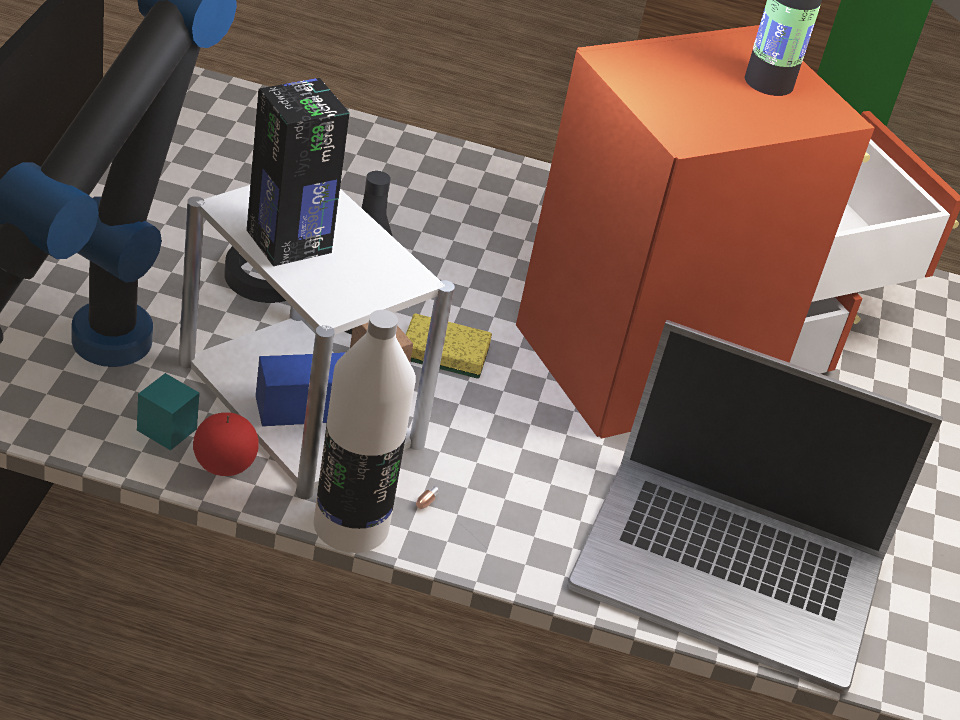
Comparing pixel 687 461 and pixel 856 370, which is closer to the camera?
pixel 687 461

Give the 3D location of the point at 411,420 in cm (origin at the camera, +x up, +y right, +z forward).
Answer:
(-7.5, -8.5, 213.9)

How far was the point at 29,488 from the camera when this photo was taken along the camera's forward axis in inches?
116.19

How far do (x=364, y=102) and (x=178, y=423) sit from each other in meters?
2.27

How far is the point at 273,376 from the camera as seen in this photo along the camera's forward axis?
2.04 meters

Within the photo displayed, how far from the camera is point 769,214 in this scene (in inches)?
79.81

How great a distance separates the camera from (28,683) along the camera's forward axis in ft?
8.99

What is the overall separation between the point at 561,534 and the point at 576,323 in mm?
285

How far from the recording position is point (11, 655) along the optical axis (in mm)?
2777

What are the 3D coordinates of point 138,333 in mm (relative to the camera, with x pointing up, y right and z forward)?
(33, -422, 2129)

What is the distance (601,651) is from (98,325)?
1230 millimetres

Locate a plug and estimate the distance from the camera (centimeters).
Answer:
(427, 498), 202.0 centimeters

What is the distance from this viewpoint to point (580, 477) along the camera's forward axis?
210.9 cm

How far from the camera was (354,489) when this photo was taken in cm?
189.1

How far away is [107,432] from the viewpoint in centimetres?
204.1

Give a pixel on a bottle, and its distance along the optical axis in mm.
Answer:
[364, 439], 1842 mm

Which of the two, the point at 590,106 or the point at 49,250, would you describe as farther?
the point at 590,106

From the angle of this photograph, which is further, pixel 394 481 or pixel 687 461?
pixel 687 461

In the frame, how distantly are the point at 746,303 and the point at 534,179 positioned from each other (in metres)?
0.56
